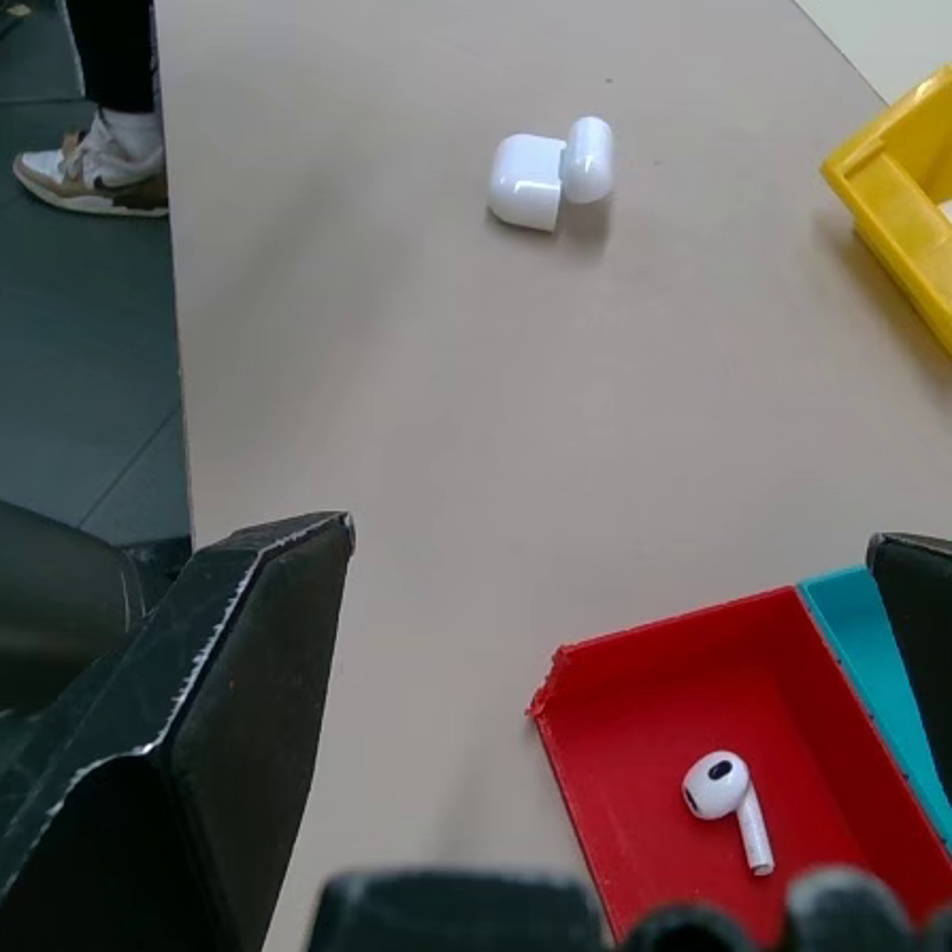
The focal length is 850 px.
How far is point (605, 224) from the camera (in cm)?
36.4
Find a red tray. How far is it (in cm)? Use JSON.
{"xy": [742, 676], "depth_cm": 23.6}
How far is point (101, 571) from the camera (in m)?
0.40
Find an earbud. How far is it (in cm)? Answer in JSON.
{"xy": [718, 784], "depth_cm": 20.9}
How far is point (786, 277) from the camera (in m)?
0.36
